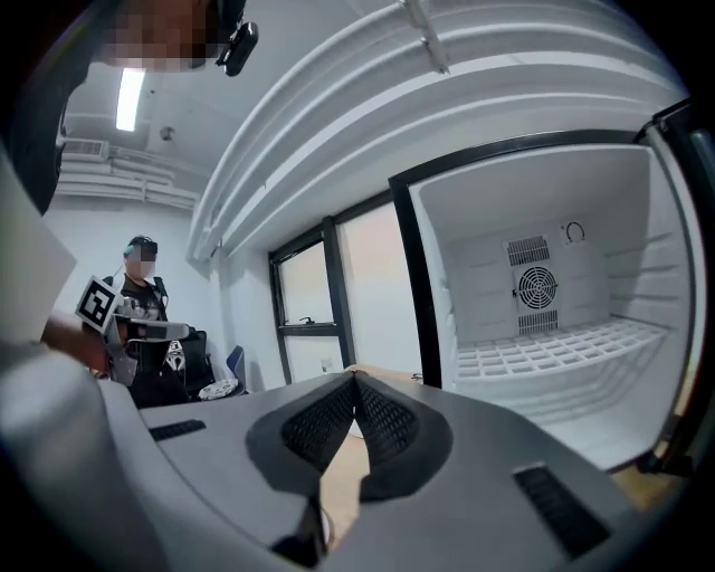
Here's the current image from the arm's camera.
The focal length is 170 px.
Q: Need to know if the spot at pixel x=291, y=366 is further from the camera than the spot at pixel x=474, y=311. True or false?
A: true
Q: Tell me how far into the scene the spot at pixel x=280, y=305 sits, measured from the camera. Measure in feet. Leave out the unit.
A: 5.6
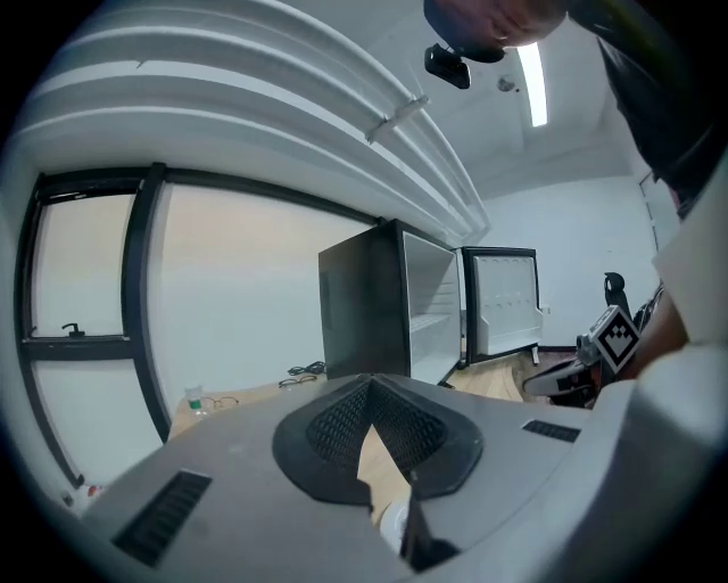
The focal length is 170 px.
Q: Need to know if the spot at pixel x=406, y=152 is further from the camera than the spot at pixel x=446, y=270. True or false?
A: true
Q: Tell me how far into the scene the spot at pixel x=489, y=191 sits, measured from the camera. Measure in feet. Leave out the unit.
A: 7.5
